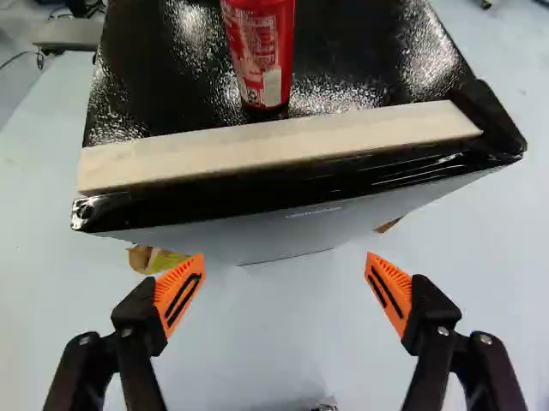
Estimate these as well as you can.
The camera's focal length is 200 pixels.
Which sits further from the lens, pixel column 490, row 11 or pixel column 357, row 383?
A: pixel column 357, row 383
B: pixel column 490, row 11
B

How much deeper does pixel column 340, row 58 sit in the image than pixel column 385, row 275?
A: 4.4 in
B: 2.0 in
A

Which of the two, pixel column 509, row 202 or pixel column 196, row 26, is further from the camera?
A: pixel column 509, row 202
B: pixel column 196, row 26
A

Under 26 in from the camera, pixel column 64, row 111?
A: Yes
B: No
B

